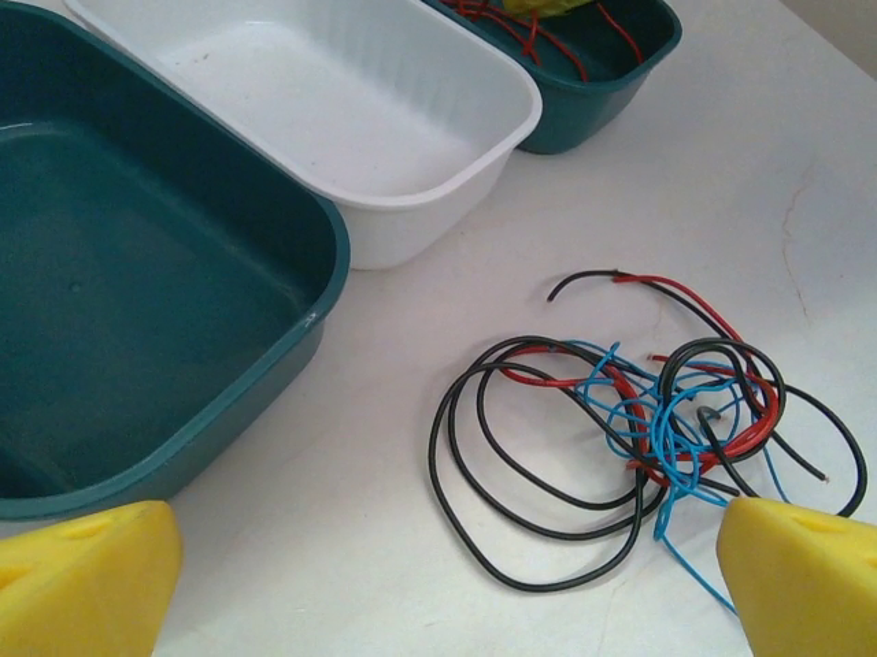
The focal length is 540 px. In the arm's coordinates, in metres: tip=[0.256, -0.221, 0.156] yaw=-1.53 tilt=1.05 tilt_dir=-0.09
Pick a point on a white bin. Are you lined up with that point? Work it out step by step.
White bin: pixel (315, 96)
Going straight down, the gripper lands at: (371, 615)
Gap right in the image ≈ -0.057 m
Gap up in the image ≈ 0.302 m
Image right, in the arm's axes = (cos(yaw), sin(yaw)) = (cos(-1.53), sin(-1.53)) = (0.041, -0.999)
Image up, in the arm's axes = (-sin(yaw), cos(yaw)) = (0.999, 0.041)
Move = gap right · image right + gap up · image up = -0.057 · (0.041, -0.999) + 0.302 · (0.999, 0.041) = (0.299, 0.069) m
Target = tip + move = (0.256, -0.221) + (0.299, 0.069) = (0.555, -0.152) m
Distance to move = √(0.299² + 0.069²) = 0.307 m
Lined up (within 0.02 m)? 0.307 ≥ 0.02, so no
